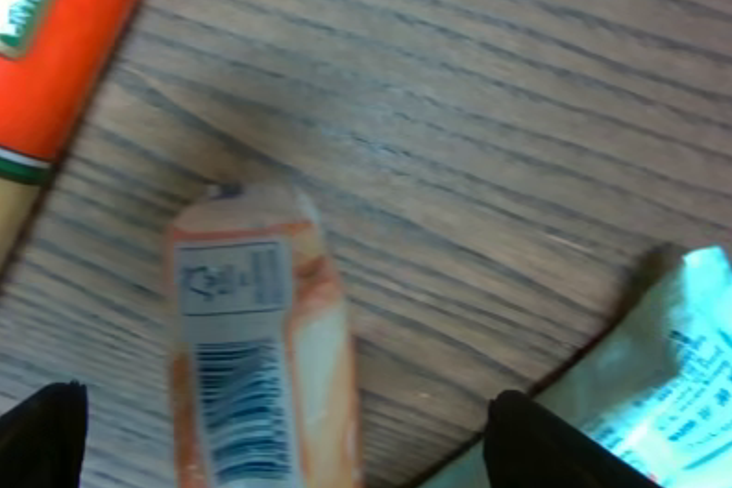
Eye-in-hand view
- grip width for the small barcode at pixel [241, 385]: 0.012 m.
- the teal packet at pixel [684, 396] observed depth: 0.121 m.
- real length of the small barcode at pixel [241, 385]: 0.022 m.
